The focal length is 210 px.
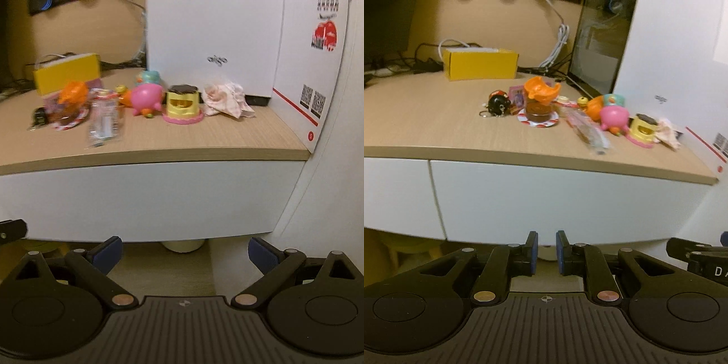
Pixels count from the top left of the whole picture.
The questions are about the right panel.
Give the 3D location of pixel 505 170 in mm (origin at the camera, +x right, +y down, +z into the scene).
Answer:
(-45, -13, 236)

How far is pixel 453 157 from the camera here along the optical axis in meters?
0.22

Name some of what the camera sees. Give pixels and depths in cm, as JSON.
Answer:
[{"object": "desk", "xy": [405, 123], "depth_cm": 23.9}]

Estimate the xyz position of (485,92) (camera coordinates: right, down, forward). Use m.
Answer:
(-0.119, -0.178, 0.384)

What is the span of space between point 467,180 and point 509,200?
61mm

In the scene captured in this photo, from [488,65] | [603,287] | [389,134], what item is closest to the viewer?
[603,287]

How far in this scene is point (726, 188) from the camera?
0.902ft

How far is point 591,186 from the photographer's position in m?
0.27

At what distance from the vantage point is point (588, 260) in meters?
0.09

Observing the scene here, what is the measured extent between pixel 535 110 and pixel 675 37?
29.4 cm

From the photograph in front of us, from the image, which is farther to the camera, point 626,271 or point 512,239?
point 512,239

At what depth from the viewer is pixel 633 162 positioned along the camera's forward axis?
259 mm

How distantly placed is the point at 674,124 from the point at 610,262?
0.40 metres

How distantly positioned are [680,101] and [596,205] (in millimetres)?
281

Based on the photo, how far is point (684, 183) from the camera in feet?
0.95

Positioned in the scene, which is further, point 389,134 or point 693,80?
point 693,80

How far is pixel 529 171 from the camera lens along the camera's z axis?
24.1 centimetres

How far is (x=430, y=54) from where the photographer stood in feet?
1.80
